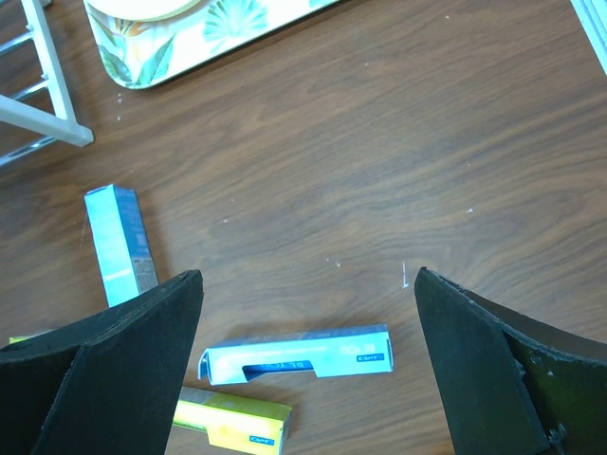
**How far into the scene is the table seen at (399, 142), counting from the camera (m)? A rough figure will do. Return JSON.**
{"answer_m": 0.35}

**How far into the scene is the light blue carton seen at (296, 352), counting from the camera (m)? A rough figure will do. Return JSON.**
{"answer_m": 0.31}

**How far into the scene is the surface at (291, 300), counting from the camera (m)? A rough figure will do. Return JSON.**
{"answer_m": 0.36}

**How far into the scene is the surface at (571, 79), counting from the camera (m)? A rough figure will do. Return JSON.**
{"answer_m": 0.33}

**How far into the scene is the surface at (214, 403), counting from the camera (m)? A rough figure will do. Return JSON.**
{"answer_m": 0.33}

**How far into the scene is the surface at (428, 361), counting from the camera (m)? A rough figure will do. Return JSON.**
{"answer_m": 0.33}

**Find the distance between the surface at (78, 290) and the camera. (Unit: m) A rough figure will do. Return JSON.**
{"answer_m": 0.39}

